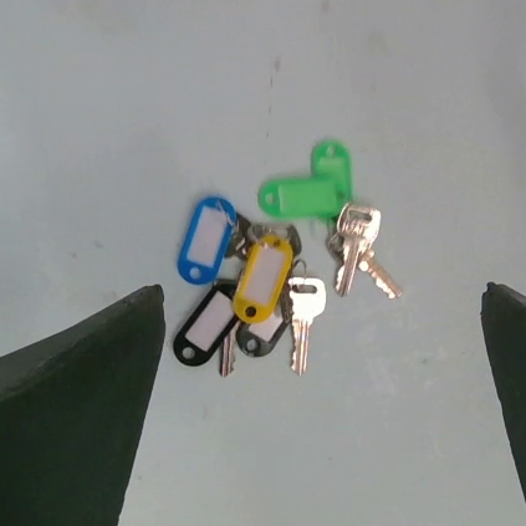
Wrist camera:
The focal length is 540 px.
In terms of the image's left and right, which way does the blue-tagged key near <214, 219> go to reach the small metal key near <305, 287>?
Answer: right
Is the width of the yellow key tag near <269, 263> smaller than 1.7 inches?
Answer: yep
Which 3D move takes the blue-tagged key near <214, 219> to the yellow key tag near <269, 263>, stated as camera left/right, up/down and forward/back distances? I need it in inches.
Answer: right: 1.2 / down: 0.9 / forward: 0.1
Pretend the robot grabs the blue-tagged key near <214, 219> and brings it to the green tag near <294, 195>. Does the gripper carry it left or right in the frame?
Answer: right
